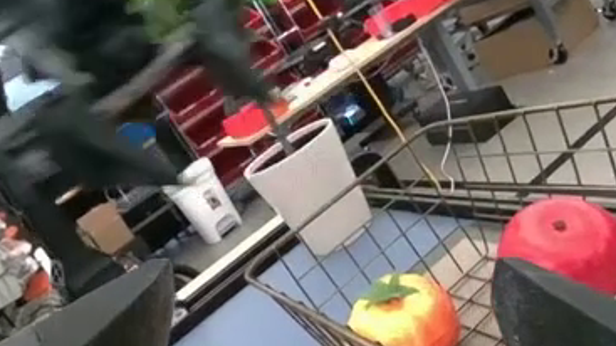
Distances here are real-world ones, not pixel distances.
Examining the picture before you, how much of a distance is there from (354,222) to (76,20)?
1.437 feet

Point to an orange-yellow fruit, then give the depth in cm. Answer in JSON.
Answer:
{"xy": [401, 313], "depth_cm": 37.2}

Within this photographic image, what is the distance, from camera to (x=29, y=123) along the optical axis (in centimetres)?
27.5

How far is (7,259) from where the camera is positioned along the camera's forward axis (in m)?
2.460

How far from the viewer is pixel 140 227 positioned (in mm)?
3995

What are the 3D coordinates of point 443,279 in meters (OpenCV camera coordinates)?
(0.120, 0.095, 0.485)

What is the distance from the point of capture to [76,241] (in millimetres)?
640

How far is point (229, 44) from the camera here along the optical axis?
32.8 cm

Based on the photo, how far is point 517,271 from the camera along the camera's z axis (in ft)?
0.321

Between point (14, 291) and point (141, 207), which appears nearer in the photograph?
point (14, 291)

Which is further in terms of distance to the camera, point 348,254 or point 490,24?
point 490,24

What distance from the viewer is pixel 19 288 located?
2452mm

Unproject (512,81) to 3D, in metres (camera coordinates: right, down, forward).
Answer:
(1.296, -0.579, 3.528)

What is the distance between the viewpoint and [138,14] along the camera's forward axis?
32.0 centimetres

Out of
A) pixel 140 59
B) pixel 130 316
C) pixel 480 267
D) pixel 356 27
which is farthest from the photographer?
pixel 356 27

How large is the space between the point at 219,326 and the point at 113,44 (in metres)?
0.450

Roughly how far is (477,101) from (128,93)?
2.885m

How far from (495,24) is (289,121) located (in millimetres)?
1806
